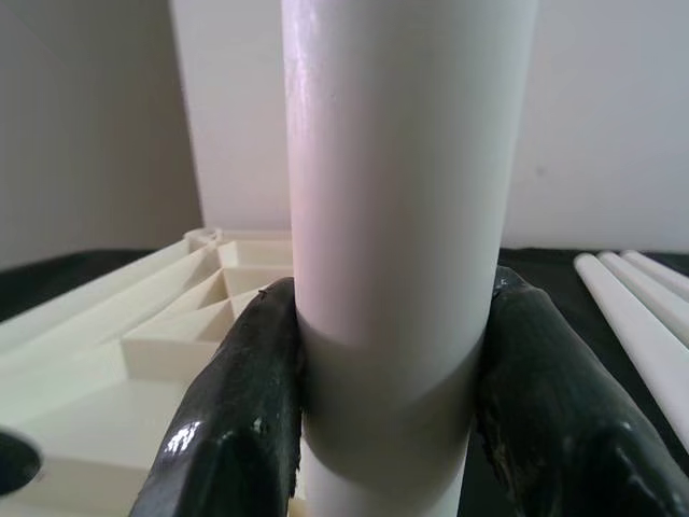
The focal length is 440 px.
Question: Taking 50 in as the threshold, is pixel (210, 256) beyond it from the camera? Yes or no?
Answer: no

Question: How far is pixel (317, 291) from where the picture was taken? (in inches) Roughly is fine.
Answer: About 3 in.

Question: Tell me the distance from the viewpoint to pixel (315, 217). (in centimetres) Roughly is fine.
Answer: It's about 6 cm away.

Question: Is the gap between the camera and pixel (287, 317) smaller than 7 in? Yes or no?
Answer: yes

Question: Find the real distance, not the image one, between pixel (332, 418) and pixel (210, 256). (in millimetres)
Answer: Around 502 mm, point to point.

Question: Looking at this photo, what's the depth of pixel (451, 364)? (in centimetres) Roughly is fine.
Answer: Roughly 7 cm.

